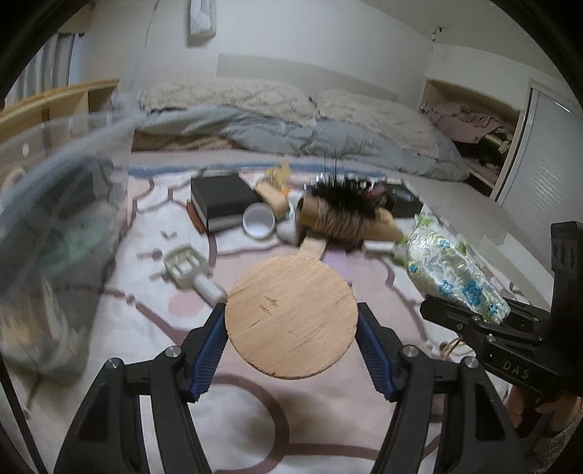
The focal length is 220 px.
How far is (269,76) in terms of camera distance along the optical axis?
92.6cm

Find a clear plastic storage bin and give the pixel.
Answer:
(55, 204)

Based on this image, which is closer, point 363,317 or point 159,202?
point 363,317

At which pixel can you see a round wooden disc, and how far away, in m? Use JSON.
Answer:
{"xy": [290, 318], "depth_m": 0.102}

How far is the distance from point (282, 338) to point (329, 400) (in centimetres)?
13.0

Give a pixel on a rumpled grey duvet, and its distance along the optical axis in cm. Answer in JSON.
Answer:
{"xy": [292, 128], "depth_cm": 72.8}

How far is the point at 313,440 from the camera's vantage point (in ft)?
0.45

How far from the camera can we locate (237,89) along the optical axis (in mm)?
672

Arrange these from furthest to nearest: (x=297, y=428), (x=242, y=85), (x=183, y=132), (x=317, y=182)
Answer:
(x=242, y=85) → (x=183, y=132) → (x=317, y=182) → (x=297, y=428)

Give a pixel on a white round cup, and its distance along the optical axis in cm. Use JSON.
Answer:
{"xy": [259, 221], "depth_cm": 34.4}

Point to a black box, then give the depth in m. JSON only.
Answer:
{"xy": [222, 199], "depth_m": 0.328}

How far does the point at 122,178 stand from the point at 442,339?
531 millimetres

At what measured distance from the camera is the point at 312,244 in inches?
13.02

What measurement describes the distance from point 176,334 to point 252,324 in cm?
15.4

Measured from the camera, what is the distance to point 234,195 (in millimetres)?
343

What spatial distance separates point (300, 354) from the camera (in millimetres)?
92

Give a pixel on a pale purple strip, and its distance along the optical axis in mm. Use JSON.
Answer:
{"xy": [339, 263], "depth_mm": 332}

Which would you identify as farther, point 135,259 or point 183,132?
point 183,132

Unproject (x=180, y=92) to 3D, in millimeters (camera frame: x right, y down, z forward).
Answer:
(-393, -568, 587)

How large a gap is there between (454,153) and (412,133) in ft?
1.06

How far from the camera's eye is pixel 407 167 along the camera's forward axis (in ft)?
2.84

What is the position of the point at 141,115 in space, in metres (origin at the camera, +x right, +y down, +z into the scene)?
(-0.504, -0.458, 0.534)

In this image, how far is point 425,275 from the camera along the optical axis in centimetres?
14.6
